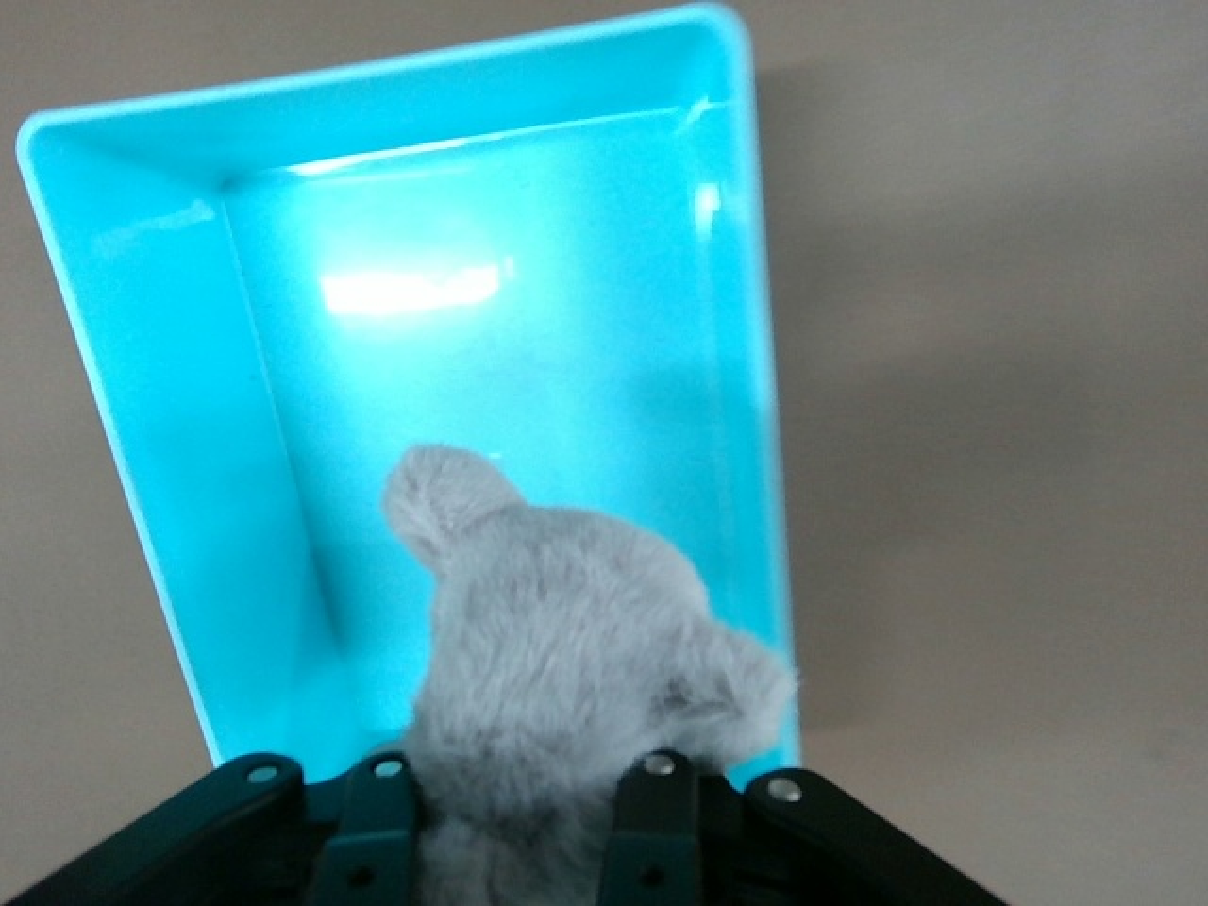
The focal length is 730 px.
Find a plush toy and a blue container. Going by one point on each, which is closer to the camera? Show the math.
Plush toy: at (586, 659), depth ≈ 12.2 cm
Blue container: at (484, 246), depth ≈ 34.3 cm
Comparison: 12.2 < 34.3
Closer to the camera: plush toy
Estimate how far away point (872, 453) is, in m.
0.363
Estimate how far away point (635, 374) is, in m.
0.357
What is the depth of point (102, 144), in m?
0.267
